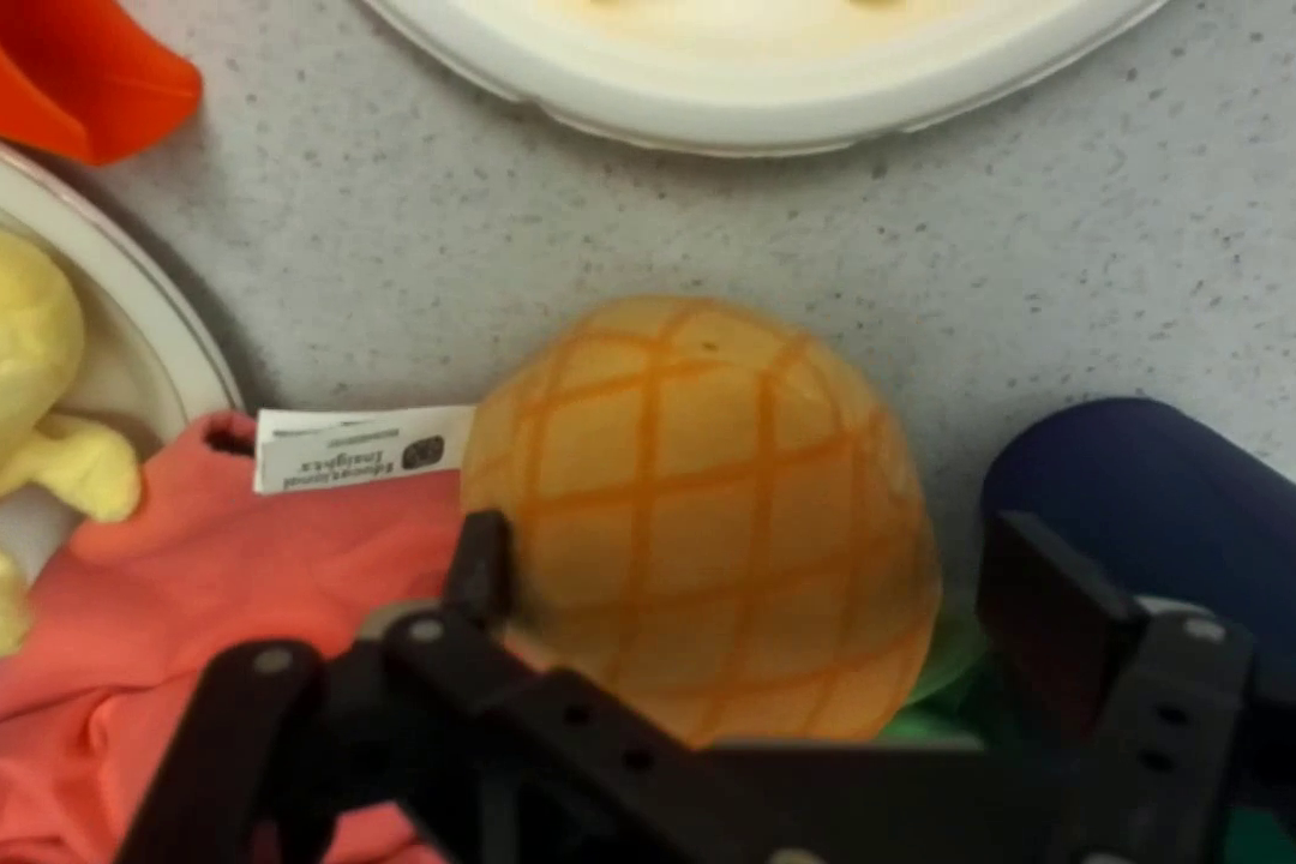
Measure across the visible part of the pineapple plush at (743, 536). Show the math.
Physical span ≈ 9.3 cm
Opposite edges: (499, 385), (927, 650)
Apparent span = sqrt((927 - 499)^2 + (650 - 385)^2) = 503 px
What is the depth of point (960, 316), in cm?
19.0
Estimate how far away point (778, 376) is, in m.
0.143
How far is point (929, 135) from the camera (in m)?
0.166
